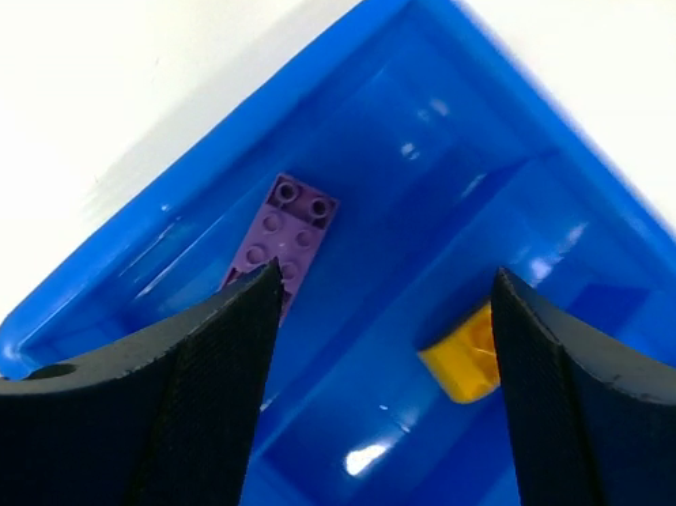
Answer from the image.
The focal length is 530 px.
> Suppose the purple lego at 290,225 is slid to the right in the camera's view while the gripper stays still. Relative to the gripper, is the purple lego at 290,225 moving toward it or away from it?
toward it
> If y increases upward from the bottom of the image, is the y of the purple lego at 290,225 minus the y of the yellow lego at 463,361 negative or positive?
positive
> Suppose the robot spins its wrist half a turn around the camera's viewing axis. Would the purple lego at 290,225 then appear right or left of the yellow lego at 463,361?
right
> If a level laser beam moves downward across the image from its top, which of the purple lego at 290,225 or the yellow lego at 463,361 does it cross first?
the purple lego
